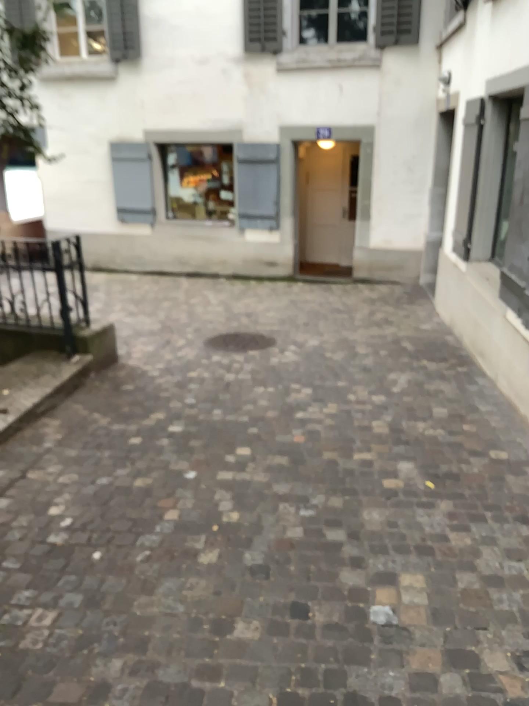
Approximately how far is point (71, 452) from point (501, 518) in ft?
7.90

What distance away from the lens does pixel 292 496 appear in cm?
300

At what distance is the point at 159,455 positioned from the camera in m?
3.52

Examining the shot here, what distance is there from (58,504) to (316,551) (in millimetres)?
1351

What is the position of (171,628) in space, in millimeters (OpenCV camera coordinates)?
(-330, 1009, 2119)

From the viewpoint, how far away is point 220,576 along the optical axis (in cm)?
239

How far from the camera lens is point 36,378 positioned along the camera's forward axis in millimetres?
4711

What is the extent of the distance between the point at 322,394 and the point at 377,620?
95.6 inches

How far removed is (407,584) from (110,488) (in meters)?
1.62

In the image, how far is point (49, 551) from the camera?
2.61 metres

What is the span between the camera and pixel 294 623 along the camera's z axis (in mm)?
2117

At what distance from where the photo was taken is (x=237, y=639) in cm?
206

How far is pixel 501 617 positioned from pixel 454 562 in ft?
1.07

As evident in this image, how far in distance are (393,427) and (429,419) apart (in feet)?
0.92

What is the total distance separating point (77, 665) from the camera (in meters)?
1.98

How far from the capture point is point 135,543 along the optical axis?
264 centimetres

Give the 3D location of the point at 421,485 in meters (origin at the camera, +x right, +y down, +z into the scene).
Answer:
(0.81, 0.71, 3.03)

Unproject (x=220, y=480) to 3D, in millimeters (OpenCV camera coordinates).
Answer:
(-231, 724, 3201)
